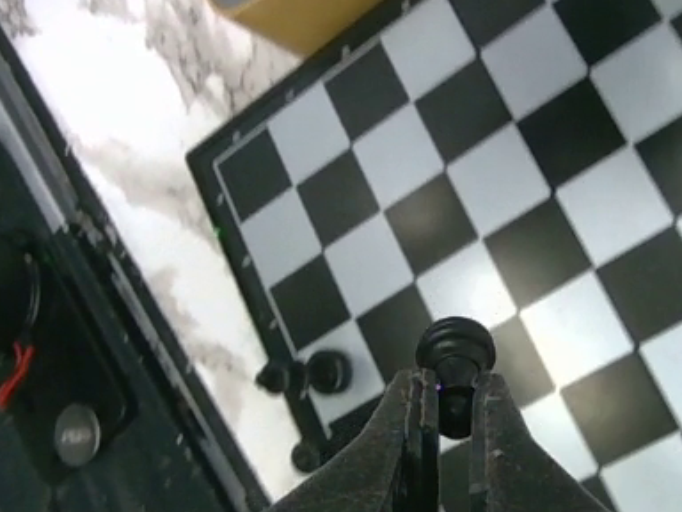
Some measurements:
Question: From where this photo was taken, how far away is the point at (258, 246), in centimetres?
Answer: Roughly 34.3 cm.

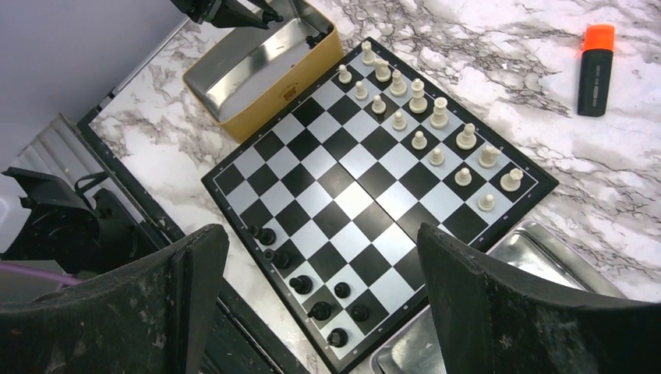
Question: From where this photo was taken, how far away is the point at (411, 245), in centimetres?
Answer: Roughly 33.4 cm.

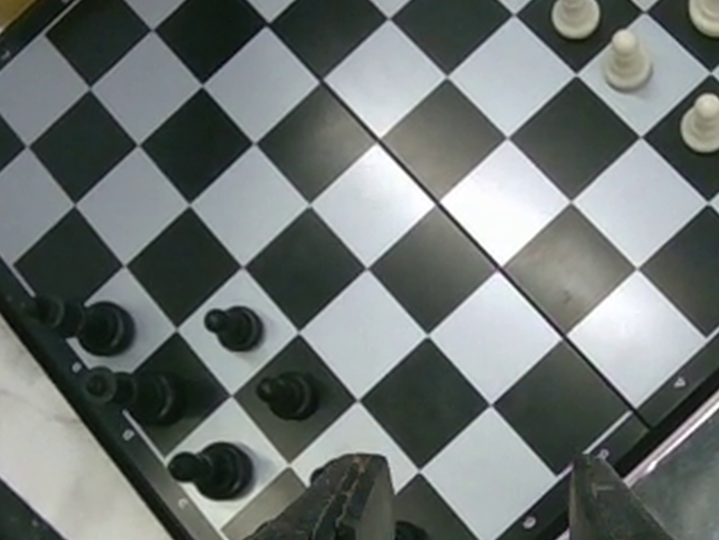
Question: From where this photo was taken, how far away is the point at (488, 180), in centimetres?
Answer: Roughly 33.2 cm.

